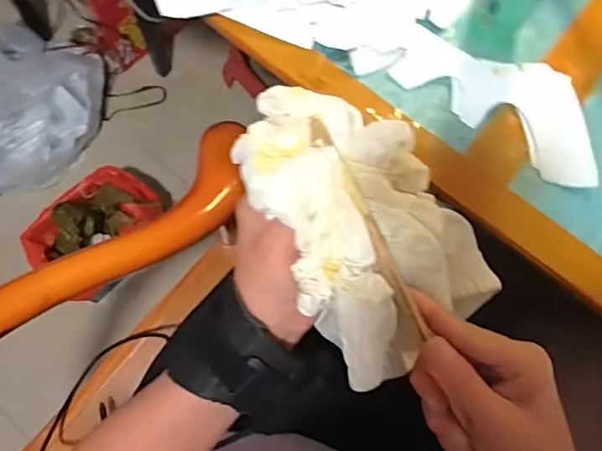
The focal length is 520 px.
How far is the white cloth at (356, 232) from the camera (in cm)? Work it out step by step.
Edges: (258, 96), (418, 353)
Actual span ≈ 19.7 cm
Apparent span = sqrt((418 - 258)^2 + (353 - 96)^2) = 303 px
Depth = focal length * actual span / apparent span = 520 * 19.7 / 303 = 33.8 cm
